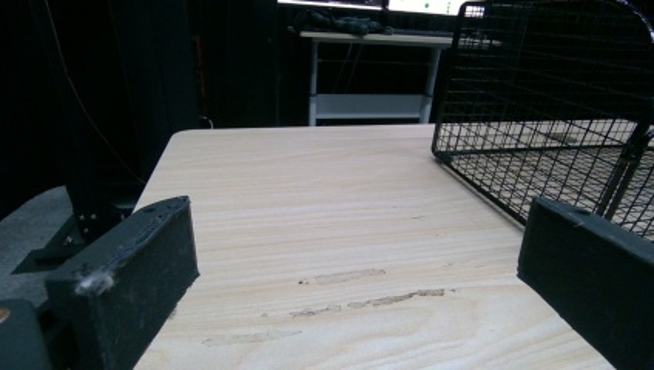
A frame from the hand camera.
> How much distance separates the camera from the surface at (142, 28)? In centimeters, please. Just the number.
117.3
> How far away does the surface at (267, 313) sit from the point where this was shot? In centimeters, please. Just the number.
18.4
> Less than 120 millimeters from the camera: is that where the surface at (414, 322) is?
No.
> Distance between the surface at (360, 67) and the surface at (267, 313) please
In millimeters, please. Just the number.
2064
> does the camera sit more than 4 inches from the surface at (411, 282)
Yes.
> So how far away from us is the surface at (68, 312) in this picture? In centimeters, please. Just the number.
5.1
